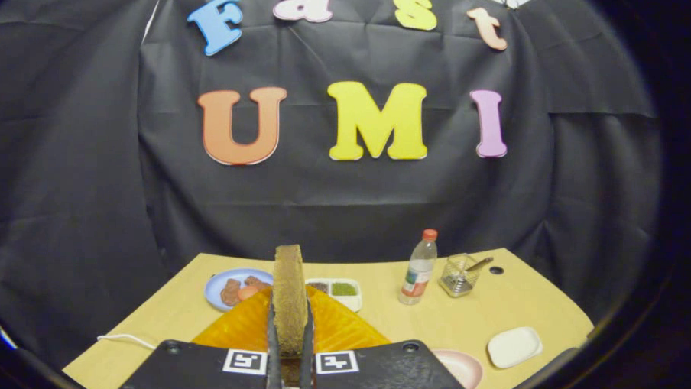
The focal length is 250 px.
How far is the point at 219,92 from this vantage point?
0.70 m

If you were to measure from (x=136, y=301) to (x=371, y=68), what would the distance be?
134.5cm

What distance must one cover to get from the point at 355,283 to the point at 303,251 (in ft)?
0.92

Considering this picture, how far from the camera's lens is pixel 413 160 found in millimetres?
852

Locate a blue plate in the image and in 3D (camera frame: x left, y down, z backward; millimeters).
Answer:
(215, 291), at (318, 297, -522)

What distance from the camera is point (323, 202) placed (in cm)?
82.7

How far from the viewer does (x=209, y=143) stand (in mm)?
732

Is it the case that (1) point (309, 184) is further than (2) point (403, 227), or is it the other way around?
(2) point (403, 227)

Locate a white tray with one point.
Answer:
(339, 291)

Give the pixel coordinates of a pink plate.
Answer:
(461, 367)

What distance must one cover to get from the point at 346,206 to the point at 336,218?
0.06 m

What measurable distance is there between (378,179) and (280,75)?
1.760 feet

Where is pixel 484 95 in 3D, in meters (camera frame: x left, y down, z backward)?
(-0.601, -0.437, -0.813)

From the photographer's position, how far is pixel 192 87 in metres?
0.68

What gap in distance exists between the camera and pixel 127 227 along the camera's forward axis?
0.61 m

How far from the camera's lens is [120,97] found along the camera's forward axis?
518mm

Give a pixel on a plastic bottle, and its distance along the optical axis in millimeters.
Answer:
[419, 268], 534 millimeters

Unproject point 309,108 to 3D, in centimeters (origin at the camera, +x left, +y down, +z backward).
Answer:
(11.4, -32.7, -77.1)

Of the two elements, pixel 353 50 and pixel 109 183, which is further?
pixel 353 50

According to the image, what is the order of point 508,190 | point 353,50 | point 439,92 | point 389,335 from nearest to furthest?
point 389,335, point 353,50, point 439,92, point 508,190

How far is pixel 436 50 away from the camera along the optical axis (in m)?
0.77

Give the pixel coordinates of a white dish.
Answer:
(514, 347)

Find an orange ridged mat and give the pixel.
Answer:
[339, 329]
